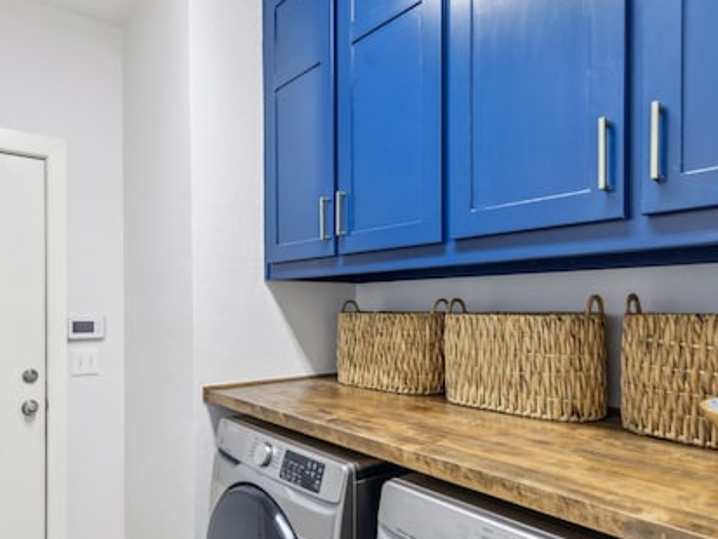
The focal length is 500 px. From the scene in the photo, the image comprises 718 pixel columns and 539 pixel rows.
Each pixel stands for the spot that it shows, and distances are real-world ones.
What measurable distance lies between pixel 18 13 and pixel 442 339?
2.19m

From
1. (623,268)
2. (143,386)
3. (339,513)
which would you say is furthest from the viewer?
(143,386)

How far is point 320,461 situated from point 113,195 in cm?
172

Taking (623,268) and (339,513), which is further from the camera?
(623,268)

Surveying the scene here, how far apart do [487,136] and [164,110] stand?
4.23 feet

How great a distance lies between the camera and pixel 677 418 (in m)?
1.08

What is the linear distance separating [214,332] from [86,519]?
1187 mm

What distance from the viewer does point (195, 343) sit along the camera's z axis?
1.68 metres

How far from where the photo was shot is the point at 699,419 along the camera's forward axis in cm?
106

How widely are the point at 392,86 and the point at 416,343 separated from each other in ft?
2.52

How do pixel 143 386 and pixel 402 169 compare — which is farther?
pixel 143 386

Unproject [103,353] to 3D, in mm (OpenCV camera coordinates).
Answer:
(-1176, 388, 2156)

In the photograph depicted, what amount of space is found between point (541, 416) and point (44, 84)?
230 cm

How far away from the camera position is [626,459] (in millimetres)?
949

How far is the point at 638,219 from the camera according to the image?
3.38 feet

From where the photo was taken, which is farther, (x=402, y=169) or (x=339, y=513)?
(x=402, y=169)

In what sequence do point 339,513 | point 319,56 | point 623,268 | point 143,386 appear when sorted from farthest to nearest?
point 143,386, point 319,56, point 623,268, point 339,513

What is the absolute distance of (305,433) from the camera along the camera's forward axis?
4.27 feet

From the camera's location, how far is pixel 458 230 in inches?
51.8

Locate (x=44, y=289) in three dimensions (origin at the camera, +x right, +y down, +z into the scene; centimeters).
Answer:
(-135, 9, 201)

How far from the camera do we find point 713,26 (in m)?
0.94

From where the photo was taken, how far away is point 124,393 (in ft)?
7.21

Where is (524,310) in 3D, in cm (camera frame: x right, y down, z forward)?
(49, 13, 159)
